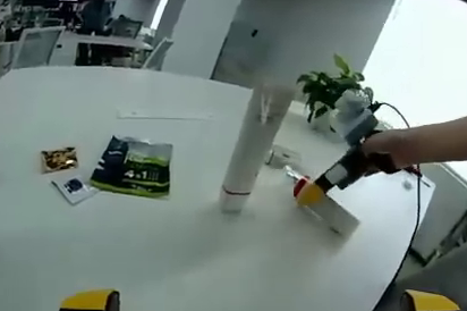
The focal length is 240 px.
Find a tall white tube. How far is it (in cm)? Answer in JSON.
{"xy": [269, 107], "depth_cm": 26.8}
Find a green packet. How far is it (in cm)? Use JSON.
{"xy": [133, 167], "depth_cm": 32.5}
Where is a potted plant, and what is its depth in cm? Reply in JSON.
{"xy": [323, 87], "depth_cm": 99.2}
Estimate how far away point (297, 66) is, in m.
2.743
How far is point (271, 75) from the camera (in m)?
3.016
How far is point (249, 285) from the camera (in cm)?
24.6
